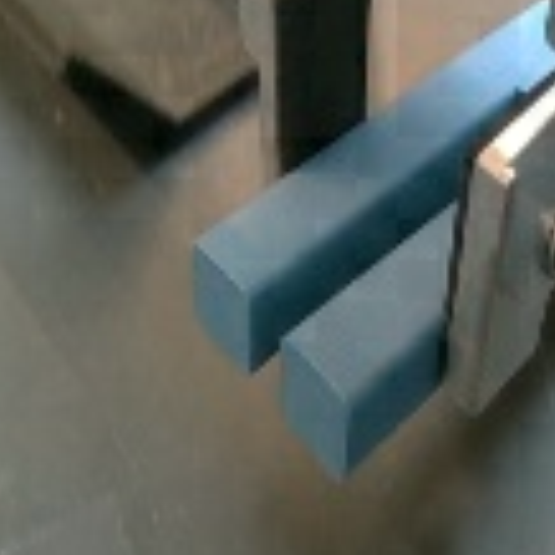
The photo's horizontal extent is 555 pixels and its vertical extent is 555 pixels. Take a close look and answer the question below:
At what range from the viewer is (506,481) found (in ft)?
0.571

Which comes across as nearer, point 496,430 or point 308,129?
point 308,129

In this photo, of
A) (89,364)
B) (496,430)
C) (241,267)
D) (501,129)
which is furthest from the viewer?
(89,364)

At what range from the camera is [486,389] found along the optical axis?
0.407 ft

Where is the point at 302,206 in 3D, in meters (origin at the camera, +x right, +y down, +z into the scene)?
(0.005, -0.009, 0.139)

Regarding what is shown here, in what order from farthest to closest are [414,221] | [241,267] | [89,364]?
[89,364]
[414,221]
[241,267]

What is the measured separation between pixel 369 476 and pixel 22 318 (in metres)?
0.096

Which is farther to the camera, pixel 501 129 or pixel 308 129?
pixel 308 129

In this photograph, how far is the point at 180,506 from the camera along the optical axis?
0.178 metres

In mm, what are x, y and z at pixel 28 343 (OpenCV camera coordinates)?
(-63, 13, 207)

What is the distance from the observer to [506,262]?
10.9 cm

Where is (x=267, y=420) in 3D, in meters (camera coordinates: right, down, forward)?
(-0.002, 0.025, 0.189)

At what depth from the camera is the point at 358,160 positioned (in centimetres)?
14.7

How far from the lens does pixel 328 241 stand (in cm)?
13.7

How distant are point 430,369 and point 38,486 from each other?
0.101m

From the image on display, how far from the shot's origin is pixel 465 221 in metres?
0.113

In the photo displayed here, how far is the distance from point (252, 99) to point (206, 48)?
0.018 m

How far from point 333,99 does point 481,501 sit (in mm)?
75

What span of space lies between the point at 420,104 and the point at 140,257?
0.298 ft

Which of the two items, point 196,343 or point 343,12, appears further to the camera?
point 196,343

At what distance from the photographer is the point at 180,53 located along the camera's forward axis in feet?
0.831

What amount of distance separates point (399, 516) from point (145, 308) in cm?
7.9

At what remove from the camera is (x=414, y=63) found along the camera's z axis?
0.255 m
